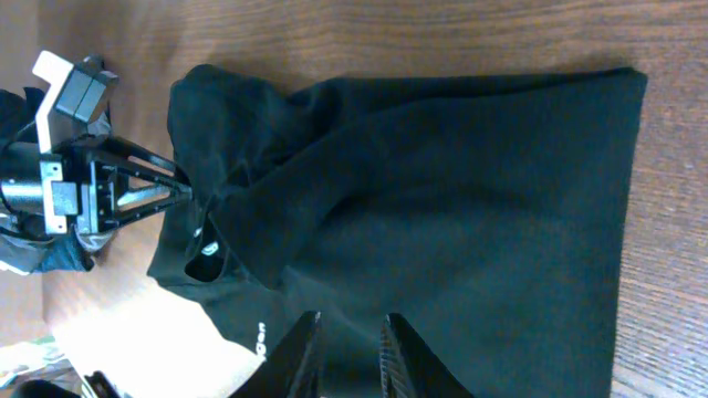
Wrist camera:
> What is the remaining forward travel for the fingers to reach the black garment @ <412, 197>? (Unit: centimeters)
11.7 cm
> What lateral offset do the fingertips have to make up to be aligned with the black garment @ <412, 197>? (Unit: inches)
1.4 in right
